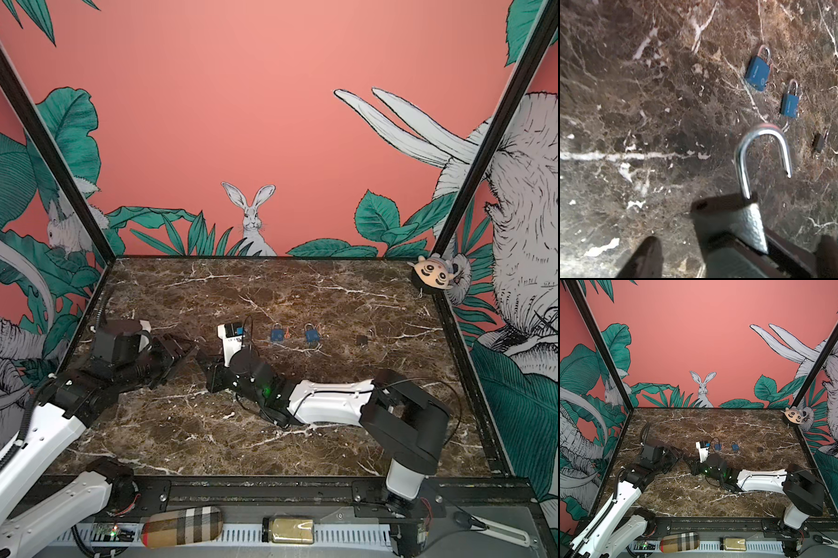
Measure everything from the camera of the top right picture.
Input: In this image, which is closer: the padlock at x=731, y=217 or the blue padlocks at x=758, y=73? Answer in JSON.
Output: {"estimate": "padlock"}
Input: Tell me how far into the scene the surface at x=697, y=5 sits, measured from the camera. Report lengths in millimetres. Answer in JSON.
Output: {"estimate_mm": 302}
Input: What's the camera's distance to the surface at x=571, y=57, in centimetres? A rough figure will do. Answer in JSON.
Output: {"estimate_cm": 24}
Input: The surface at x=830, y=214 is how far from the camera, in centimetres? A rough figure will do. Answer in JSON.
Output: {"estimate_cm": 66}
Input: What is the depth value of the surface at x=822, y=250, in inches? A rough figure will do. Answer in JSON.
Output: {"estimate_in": 4}
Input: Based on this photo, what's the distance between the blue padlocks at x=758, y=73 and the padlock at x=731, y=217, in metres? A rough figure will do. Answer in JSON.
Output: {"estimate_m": 0.28}
